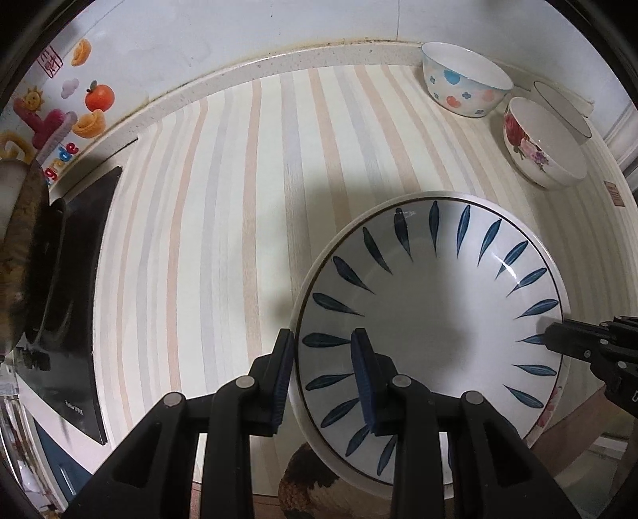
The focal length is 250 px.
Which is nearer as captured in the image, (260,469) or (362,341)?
(362,341)

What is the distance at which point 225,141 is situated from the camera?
231mm

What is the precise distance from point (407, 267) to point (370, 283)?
0.027 meters

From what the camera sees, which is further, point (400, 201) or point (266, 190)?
point (266, 190)

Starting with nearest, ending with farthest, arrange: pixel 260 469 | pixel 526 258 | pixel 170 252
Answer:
pixel 526 258 < pixel 260 469 < pixel 170 252

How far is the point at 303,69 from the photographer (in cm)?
24.7

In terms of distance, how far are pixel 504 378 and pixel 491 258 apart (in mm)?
84

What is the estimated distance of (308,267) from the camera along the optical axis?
0.181 metres

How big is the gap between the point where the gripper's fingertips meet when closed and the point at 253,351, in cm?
6.7

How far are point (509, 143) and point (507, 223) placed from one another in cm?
13.9

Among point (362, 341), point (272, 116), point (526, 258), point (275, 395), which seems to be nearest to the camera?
point (275, 395)

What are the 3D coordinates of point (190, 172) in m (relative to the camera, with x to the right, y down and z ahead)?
(-0.141, -0.107, 0.226)

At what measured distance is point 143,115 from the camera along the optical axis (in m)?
0.243

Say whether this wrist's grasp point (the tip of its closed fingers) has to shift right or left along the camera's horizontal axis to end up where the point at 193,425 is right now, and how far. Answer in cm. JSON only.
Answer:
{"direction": "left", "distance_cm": 4.1}

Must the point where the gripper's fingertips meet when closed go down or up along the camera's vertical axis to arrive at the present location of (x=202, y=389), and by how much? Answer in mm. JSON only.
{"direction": "down", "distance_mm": 61}

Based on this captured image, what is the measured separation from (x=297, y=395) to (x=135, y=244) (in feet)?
0.777

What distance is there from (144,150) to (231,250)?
25.4cm

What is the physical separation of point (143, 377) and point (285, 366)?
0.611ft

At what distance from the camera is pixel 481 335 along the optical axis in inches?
5.34

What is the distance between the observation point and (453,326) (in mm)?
142

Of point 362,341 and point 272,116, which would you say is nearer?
point 362,341

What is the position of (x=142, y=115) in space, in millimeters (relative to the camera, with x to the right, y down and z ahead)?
(-273, -238, 243)

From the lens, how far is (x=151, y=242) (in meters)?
0.208

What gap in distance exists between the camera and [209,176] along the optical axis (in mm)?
219

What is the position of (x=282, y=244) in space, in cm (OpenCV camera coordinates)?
(-2.9, -2.0, 18.8)

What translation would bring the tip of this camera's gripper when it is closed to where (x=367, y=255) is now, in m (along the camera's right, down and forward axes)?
(0.027, -0.043, 0.007)

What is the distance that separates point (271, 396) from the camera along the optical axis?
0.072m
